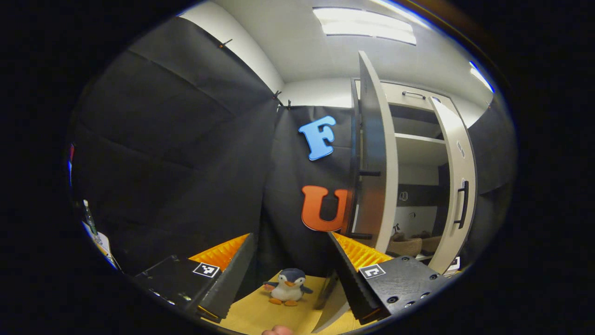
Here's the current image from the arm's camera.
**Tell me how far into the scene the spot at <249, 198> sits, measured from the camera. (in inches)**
About 32.4 in.

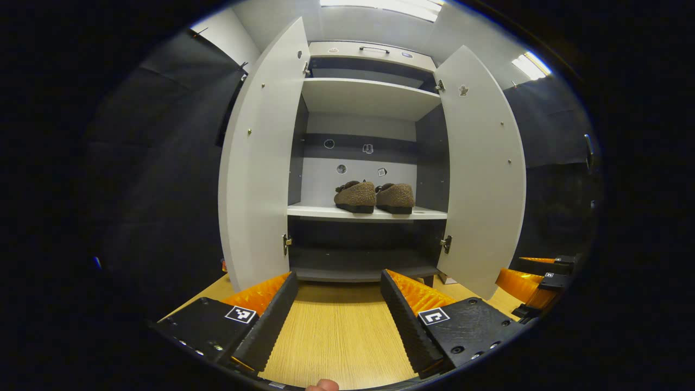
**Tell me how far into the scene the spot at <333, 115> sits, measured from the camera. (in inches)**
About 26.0 in.

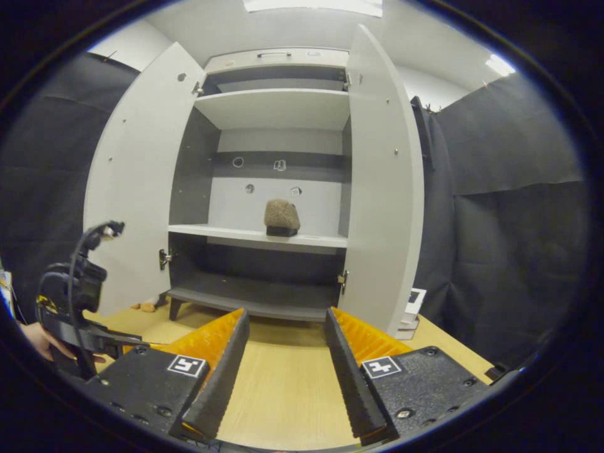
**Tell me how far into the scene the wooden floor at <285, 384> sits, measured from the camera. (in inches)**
About 11.4 in.

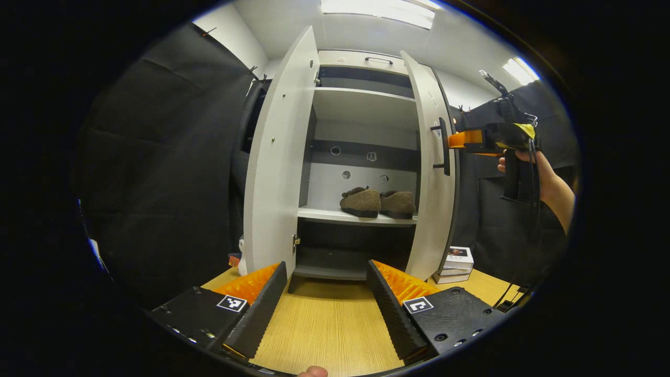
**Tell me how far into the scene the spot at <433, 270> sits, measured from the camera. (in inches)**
About 14.9 in.

